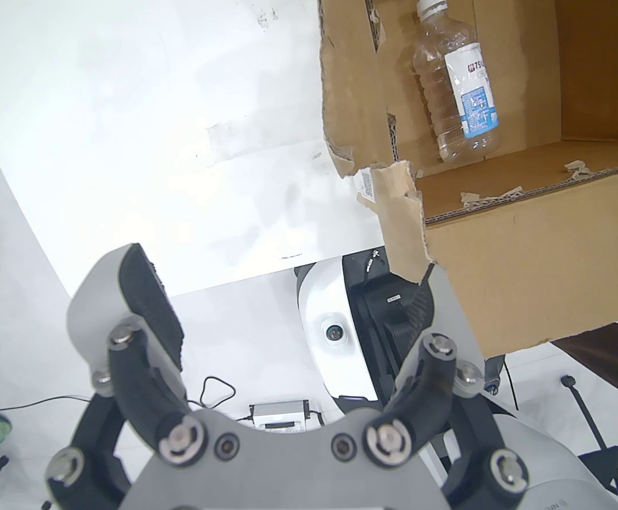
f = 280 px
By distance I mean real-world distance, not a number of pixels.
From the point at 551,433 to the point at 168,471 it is 2.30 m.
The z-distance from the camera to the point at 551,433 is 1.55 m.
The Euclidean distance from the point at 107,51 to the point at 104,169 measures 0.14 m.
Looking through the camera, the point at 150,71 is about 0.31 m away.
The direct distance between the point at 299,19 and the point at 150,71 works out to 0.19 m.
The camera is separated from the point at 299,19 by 0.31 m.
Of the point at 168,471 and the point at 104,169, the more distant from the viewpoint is the point at 104,169.
